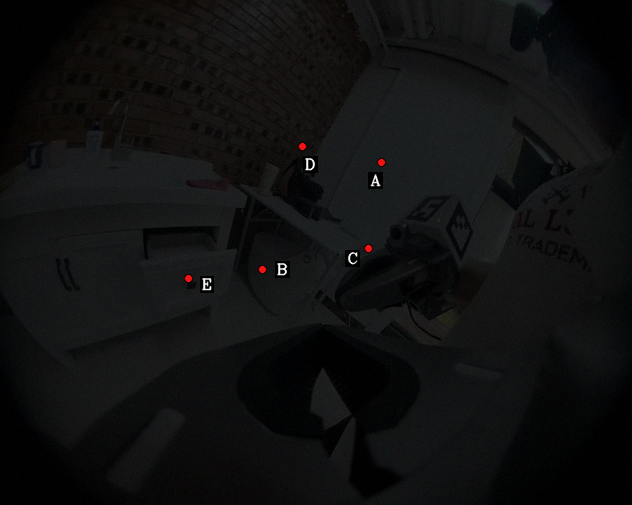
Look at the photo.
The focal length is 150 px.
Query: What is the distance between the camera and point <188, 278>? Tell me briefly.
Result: Close to 56.4cm.
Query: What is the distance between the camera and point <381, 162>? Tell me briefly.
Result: About 125.0cm from the camera.
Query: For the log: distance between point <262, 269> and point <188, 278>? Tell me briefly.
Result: 50.9cm or so.
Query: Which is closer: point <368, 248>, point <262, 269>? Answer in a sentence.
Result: That would be point <262, 269>.
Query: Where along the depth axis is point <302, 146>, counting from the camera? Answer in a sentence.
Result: That's 140.1cm.
